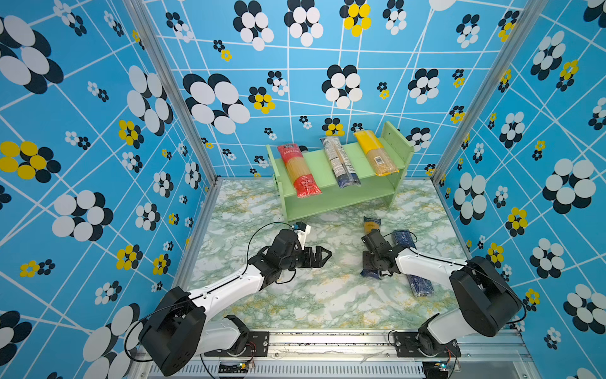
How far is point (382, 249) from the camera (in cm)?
73.0
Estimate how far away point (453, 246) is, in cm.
97.2
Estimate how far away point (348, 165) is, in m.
0.846
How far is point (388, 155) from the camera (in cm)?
88.2
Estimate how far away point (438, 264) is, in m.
0.533
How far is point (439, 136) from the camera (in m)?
1.063
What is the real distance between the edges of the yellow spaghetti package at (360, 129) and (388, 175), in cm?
25.9
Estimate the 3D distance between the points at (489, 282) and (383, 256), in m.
0.258
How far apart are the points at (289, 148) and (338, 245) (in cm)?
45.0
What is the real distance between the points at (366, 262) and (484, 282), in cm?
38.2
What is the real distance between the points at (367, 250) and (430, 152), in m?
0.671
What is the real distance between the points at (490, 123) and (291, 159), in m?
0.773
